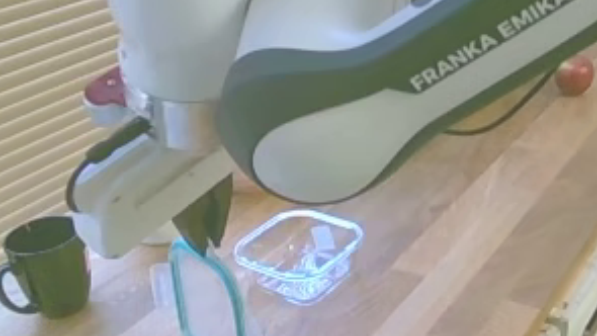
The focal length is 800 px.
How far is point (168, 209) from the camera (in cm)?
57.1
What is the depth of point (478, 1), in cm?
34.9
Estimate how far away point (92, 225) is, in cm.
52.9
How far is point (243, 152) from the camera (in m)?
0.405
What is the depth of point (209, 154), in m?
0.572
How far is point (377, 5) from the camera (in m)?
0.424
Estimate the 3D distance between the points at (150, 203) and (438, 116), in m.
0.249
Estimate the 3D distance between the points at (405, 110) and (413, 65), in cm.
2.6
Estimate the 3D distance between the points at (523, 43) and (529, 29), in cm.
0.8
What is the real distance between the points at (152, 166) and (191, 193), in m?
0.064
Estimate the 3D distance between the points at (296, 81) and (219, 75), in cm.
12.1
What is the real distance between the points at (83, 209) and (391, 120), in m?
0.248
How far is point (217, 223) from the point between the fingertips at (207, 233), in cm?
2.7
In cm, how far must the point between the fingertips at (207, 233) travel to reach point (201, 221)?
4.9
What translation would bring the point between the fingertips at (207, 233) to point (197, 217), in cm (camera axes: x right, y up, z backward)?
0.4, 1.7, 5.6
